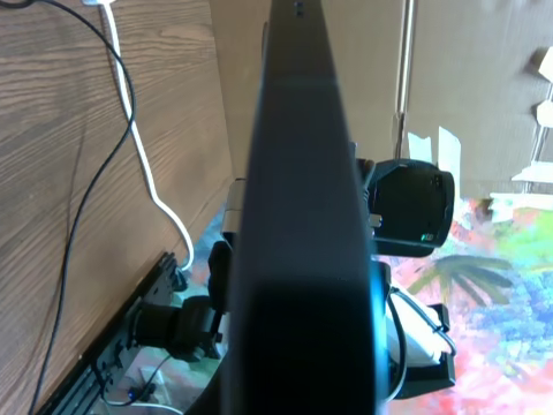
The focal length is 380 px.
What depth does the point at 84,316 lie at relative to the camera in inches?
19.59

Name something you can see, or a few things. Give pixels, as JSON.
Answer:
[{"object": "thin black cable", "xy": [74, 233]}, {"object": "white cord", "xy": [144, 163]}]

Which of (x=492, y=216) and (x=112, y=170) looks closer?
(x=112, y=170)

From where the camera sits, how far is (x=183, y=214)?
766mm

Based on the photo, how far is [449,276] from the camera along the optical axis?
107.2 cm

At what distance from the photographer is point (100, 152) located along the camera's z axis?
51.6 cm

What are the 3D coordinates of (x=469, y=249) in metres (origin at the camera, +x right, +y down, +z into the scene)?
(0.525, 0.115, 1.018)

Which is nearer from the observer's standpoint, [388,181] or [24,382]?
[388,181]

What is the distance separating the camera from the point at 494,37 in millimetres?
777

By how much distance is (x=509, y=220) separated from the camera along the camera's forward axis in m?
0.95

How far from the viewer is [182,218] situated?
2.494 feet

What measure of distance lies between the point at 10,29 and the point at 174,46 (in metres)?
0.35

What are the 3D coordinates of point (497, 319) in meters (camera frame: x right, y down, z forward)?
(0.656, 0.334, 1.109)

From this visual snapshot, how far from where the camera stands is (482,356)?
1.18m

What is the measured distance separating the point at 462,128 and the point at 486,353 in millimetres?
746

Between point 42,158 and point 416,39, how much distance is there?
2.467ft

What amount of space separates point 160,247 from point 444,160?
687 mm

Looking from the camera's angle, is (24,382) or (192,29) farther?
(192,29)
